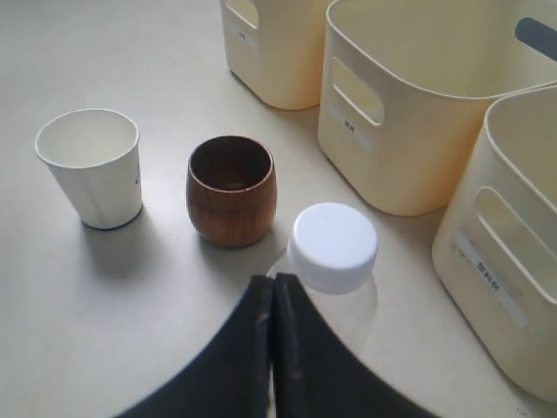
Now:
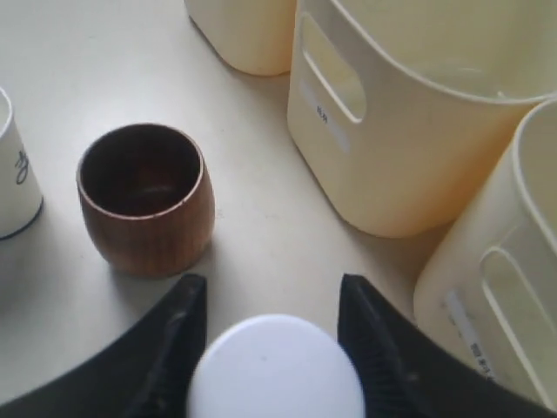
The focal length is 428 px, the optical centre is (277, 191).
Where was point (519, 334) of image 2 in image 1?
[505, 243]
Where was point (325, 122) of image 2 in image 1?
[352, 131]
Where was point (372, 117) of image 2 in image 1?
[389, 120]
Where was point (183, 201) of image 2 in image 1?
[263, 181]
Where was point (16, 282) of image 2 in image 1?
[132, 258]
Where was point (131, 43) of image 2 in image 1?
[189, 92]
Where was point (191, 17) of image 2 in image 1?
[231, 71]
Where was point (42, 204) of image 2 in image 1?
[142, 206]
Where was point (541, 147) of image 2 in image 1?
[508, 129]
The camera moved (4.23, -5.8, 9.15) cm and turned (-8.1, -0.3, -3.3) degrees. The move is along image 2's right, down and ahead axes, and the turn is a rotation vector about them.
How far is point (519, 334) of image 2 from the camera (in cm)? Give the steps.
In image 1: (505, 243)
Lens distortion: small
With the camera's turn undone = (505, 243) rotated by (8.1, 0.3, 3.3) degrees = (504, 195)
Parallax in y = 195 - 334 = -139 px
Pixels from centre = 195 - 191 = 4 px
Depth = (focal length · move down - pixels from centre · move ahead) / parallax = (428 · (-5.8) - 4 · 9.15) / (-139) = (-2482.4 - 36.6) / (-139) = -2519 / (-139) = 18.1 cm
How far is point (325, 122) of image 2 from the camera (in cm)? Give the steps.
In image 1: (352, 131)
Lens distortion: small
With the camera's turn undone = (352, 131) rotated by (8.1, 0.3, 3.3) degrees = (362, 72)
Parallax in y = 72 - 122 = -50 px
Pixels from centre = 72 - 191 = -119 px
Depth = (focal length · move down - pixels from centre · move ahead) / parallax = (428 · (-5.8) - (-119) · 9.15) / (-50) = (-2482.4 - (-1088.85)) / (-50) = -1393.55 / (-50) = 27.9 cm
